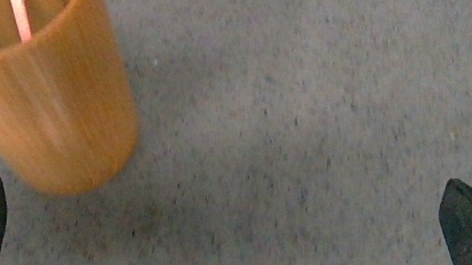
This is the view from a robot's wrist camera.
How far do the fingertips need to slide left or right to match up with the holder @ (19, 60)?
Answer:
left by 6.1 cm
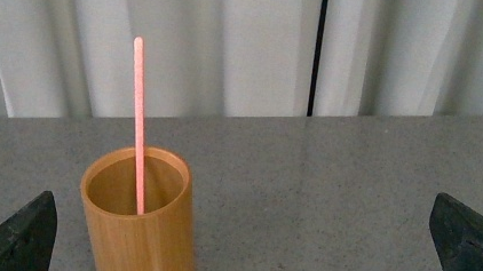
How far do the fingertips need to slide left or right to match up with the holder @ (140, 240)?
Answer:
left by 4.8 cm
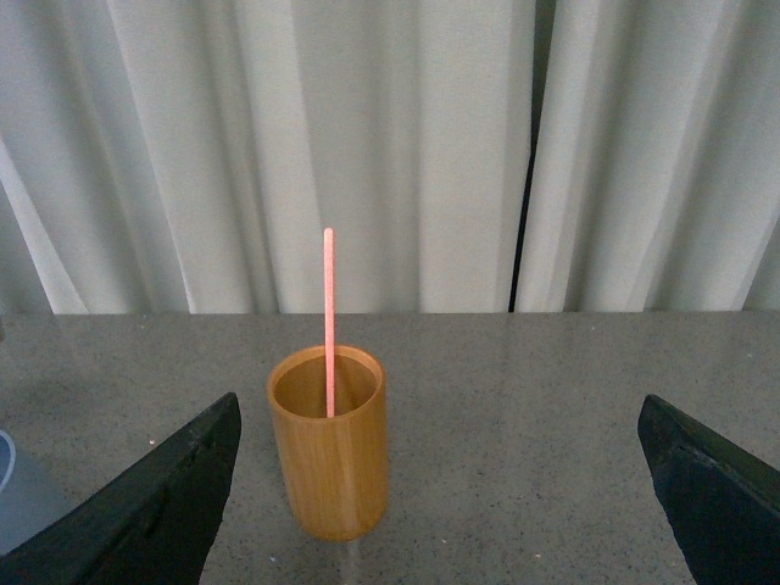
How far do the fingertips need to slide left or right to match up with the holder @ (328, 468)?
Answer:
left by 5.0 cm
